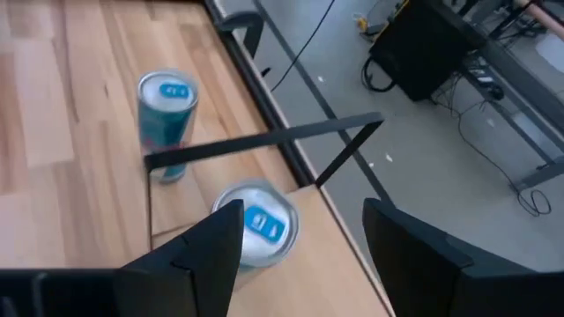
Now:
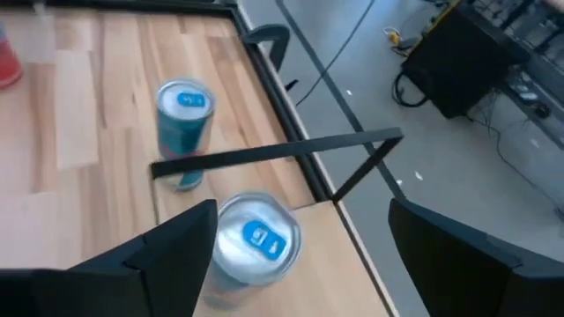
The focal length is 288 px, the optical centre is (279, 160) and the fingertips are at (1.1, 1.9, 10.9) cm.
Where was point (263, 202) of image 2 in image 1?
[258, 189]
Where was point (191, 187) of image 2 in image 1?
[175, 179]
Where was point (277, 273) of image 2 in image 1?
[279, 254]
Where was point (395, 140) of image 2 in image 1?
[376, 124]
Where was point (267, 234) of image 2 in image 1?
[266, 219]
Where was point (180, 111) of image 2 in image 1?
[163, 103]
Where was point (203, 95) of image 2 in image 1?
[186, 86]
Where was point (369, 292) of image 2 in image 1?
[355, 271]
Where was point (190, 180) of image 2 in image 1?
[173, 172]
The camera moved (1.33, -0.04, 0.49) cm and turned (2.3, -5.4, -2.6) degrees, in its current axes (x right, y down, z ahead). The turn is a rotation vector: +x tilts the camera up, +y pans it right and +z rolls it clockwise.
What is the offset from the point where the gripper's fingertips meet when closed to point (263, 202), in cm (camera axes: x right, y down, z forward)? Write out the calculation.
Match in image 1: (258, 189)
Lens distortion: small
With the camera's turn undone = (258, 189) rotated by (-2.3, 5.4, 2.6) degrees = (284, 200)
Shift in x = 284 − 263 = 21 px
Pixels from centre = 284 − 279 = 5 px
Depth = (focal length × move right − pixels from centre × move ahead) / shift = (288 × 1.33 − 5 × 0.49) / 21 = (383.04 − 2.45) / 21 = 380.59 / 21 = 18.1 cm
Right of the camera = (x − centre x) × depth / focal length = (263 − 279) × 18.1 / 288 = -1.0 cm
Down from the camera = (y − centre y) × depth / focal length = (202 − 160) × 18.1 / 288 = 2.6 cm
From the fingertips = (right, down, depth) − fingertips = (-1.0, 2.6, 18.1) − (1.1, 1.9, 10.9) = (-2.1, 0.7, 7.2) cm
Would closing now pinch that exact spot? no
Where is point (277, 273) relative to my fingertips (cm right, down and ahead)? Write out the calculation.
Match in image 1: (279, 254)
Lens distortion: small
With the camera's turn undone = (279, 254) rotated by (-2.3, 5.4, 2.6) degrees = (302, 268)
Shift in x = 302 − 277 = 25 px
Pixels from centre = 302 − 279 = 23 px
Depth = (focal length × move right − pixels from centre × move ahead) / shift = (288 × 1.33 − 23 × 0.49) / 25 = (383.04 − 11.27) / 25 = 371.77 / 25 = 14.9 cm
Right of the camera = (x − centre x) × depth / focal length = (277 − 279) × 14.9 / 288 = -0.1 cm
Down from the camera = (y − centre y) × depth / focal length = (273 − 160) × 14.9 / 288 = 5.8 cm
From the fingertips = (right, down, depth) − fingertips = (-0.1, 5.8, 14.9) − (1.1, 1.9, 10.9) = (-1.2, 3.9, 4.0) cm
Would closing now pinch that exact spot? no
